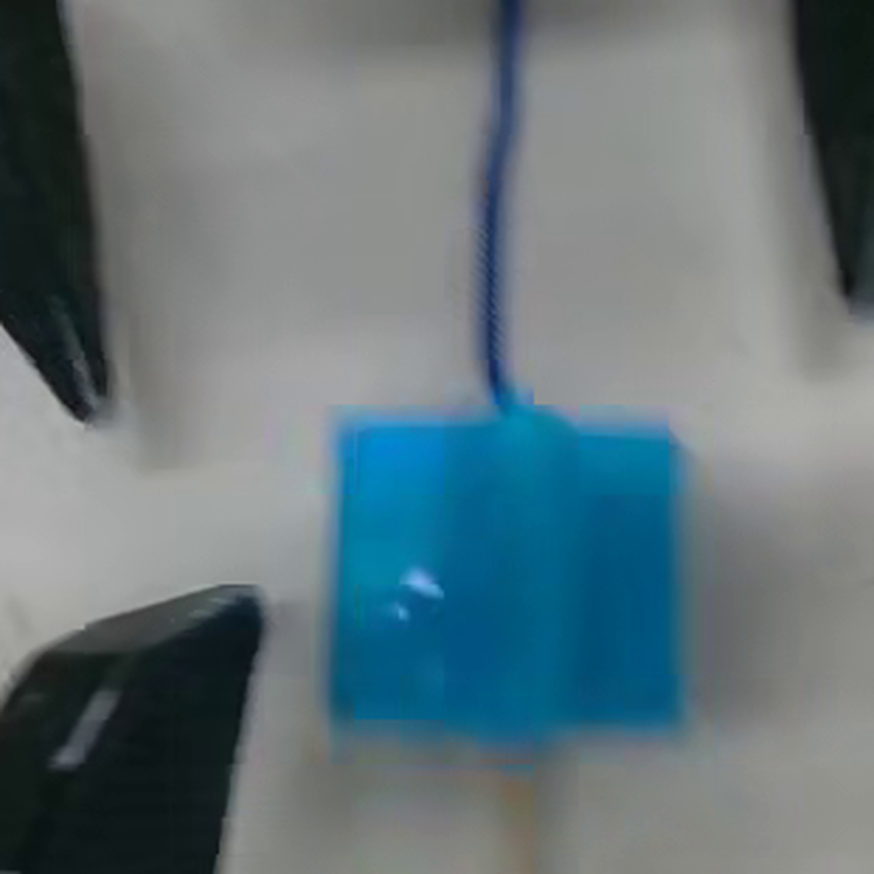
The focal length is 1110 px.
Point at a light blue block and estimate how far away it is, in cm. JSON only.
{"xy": [507, 552], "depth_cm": 10.0}
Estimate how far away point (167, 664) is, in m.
0.080
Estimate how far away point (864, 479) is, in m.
0.115
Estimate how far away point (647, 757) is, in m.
0.111
